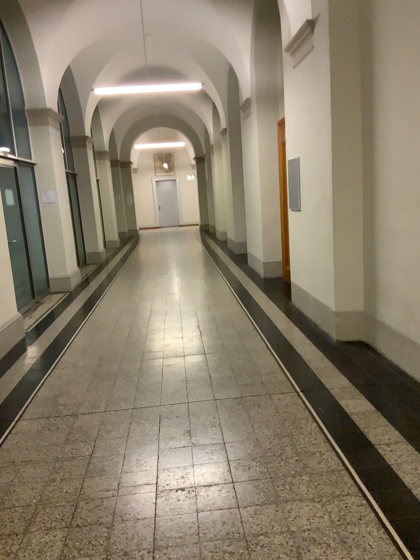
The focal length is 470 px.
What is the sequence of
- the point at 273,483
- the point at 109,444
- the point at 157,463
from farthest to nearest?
the point at 109,444 → the point at 157,463 → the point at 273,483

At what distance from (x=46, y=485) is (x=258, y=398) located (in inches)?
60.4

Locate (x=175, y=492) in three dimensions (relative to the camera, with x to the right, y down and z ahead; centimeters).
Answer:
(-17, 111, 237)

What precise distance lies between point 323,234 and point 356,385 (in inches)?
68.1

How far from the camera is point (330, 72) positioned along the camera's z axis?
13.5 feet

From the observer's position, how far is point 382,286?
156 inches

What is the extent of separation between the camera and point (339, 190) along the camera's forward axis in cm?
425

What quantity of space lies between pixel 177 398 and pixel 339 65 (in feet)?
10.3

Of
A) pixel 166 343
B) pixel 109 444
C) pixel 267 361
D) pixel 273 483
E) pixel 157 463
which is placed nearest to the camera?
pixel 273 483

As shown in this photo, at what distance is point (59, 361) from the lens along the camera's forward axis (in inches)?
174

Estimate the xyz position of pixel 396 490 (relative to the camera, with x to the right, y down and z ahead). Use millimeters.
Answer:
(907, 1049, 2260)

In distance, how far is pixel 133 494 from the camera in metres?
2.37

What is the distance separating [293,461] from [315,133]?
3.22 meters

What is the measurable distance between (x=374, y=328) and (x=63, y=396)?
8.89 ft

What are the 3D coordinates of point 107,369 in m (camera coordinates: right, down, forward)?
(-0.90, 0.85, 4.12)

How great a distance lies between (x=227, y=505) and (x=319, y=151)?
3.42 m

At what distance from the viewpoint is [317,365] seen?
12.8 feet

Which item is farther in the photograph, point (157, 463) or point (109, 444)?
point (109, 444)

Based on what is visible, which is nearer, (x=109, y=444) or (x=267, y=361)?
(x=109, y=444)

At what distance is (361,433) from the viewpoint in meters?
2.79

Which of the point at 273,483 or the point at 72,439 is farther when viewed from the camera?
the point at 72,439

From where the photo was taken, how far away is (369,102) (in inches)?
155

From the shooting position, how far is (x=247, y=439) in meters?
2.82
